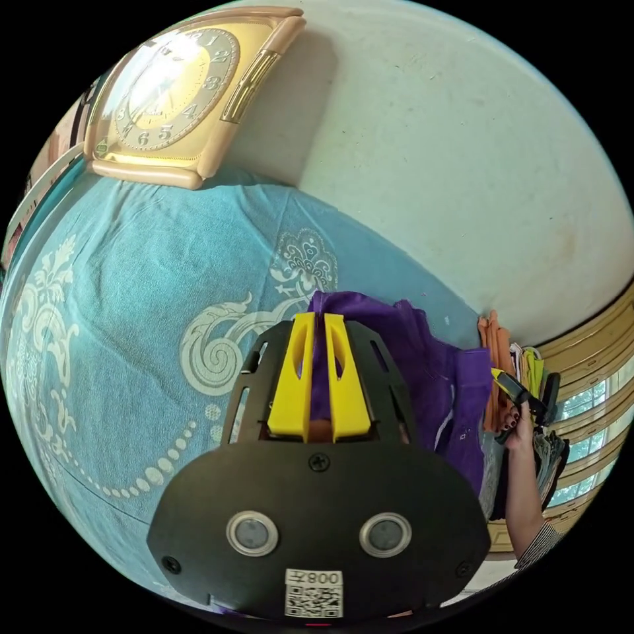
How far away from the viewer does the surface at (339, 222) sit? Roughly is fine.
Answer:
36 centimeters, roughly.
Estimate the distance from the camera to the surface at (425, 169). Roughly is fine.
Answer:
Depth: 26 centimeters.
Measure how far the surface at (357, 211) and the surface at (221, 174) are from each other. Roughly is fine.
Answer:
About 30 centimeters.
